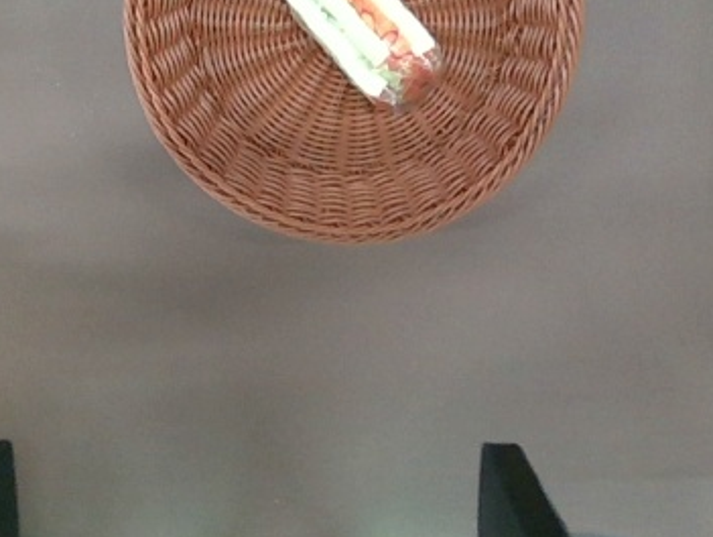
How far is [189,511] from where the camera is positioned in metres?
0.706

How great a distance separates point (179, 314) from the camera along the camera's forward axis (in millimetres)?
632

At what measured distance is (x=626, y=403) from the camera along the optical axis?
2.197 feet

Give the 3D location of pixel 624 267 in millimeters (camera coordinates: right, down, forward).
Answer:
(206, -2, 622)

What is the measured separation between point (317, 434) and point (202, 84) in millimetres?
308

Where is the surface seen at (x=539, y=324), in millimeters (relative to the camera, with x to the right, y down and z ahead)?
(144, 43, 640)

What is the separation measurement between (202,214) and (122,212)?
62mm

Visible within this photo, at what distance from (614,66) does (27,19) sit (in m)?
0.422

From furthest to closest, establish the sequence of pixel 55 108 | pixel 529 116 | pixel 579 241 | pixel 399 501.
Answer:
pixel 399 501 → pixel 579 241 → pixel 55 108 → pixel 529 116

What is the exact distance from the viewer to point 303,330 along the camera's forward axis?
2.097 feet

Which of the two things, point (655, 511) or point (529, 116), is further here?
point (655, 511)

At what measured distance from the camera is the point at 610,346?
2.127ft

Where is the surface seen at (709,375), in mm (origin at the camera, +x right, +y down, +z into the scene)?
(284, 85, 660)

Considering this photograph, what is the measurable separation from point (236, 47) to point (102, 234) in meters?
0.184

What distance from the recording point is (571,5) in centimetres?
49.1

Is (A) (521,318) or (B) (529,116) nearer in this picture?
(B) (529,116)

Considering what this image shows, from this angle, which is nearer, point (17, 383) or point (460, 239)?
point (460, 239)

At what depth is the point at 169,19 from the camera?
515 millimetres

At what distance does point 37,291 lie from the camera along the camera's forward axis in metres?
0.623

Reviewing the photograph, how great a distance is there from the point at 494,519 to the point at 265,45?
1.492ft

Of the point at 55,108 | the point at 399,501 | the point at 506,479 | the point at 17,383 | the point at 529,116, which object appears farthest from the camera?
the point at 399,501

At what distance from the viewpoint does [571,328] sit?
0.642 m

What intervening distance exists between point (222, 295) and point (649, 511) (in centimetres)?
41.3
